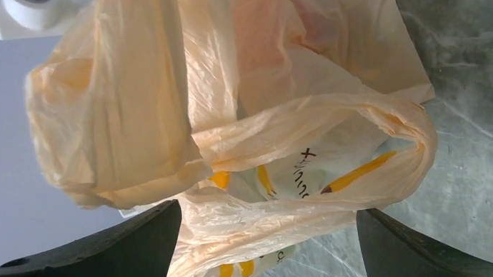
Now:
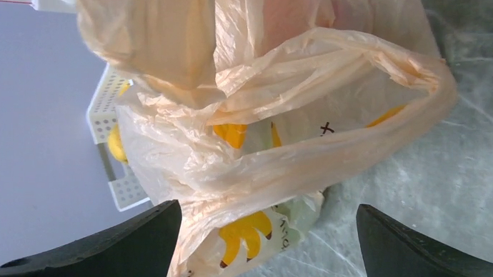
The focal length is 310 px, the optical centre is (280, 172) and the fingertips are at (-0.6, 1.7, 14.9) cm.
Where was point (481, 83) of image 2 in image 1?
[466, 90]
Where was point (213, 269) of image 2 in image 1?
out of view
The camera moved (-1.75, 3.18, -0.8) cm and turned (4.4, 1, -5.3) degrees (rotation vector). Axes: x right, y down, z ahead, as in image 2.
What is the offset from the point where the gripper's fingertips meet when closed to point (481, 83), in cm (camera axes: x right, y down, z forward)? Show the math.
Match in image 1: (466, 90)
Lens distortion: small
Corrected for the turn = (466, 90) rotated by (-4.4, -1, 5.3) degrees = (462, 132)
Parallax in y = 132 - 83 = 49 px
Pixels from centre = 132 - 172 = -40 px
Depth = (focal length · move down - pixels from centre · move ahead) / parallax = (310 · 3.18 - (-40) · (-0.8)) / 49 = (985.8 - 32) / 49 = 953.8 / 49 = 19.5 cm
Right of the camera ≈ 12.9 cm
Down from the camera ≈ -5.7 cm
Offset = (right, down, depth) - fingertips = (12.9, -5.7, 19.5) - (-0.6, 1.7, 14.9) = (13.5, -7.4, 4.6) cm
Would closing now pinch that exact spot? no
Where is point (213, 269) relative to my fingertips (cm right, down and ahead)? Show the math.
Match in image 1: out of view, so can't triangulate
Estimated depth ≈ 25.0 cm
Right of the camera = (x - centre x) · depth / focal length = (213 - 280) · 25.0 / 310 = -5.4 cm
Down from the camera = (y - centre y) · depth / focal length = (269 - 172) · 25.0 / 310 = 7.8 cm
Offset = (right, down, depth) - fingertips = (-5.4, 7.8, 25.0) - (-0.6, 1.7, 14.9) = (-4.8, 6.1, 10.1) cm
Would closing now pinch that exact spot? no
